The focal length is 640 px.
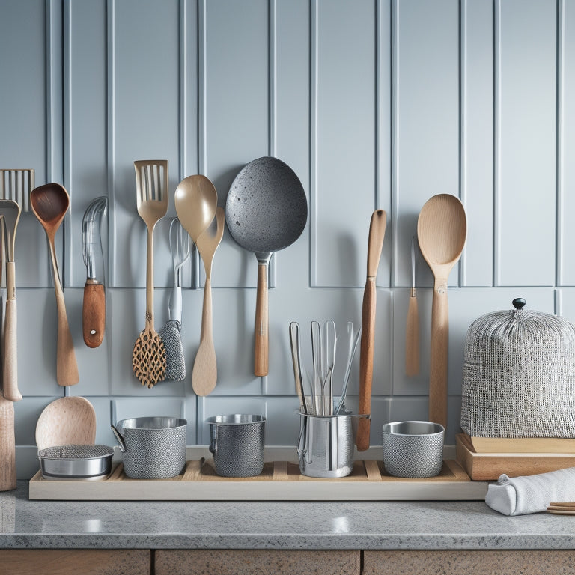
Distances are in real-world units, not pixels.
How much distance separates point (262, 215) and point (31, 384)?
22.0 inches

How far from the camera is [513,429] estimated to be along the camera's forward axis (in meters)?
1.10

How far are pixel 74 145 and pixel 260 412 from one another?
637 mm

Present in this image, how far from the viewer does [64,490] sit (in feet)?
3.55

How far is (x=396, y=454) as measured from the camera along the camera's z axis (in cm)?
111

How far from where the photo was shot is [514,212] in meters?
1.26

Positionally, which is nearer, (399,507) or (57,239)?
(399,507)

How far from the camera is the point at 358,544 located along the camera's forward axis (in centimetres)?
92

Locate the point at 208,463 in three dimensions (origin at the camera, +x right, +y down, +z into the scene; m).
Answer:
(-0.15, 0.33, 1.21)

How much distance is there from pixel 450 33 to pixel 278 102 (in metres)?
0.36

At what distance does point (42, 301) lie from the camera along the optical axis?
1.26m

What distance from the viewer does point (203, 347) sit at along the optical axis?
1.23m

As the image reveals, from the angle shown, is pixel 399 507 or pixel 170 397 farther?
pixel 170 397

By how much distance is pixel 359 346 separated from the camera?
126 cm

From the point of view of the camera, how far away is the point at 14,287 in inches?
47.2

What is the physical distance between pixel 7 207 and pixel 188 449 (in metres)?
0.57

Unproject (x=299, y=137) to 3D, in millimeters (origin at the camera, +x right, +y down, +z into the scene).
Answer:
(24, -294, 1255)

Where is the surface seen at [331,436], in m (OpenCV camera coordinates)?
(0.08, 0.26, 1.10)

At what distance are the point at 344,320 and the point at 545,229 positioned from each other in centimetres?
43

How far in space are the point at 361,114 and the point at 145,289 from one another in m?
0.54

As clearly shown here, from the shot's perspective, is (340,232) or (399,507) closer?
(399,507)
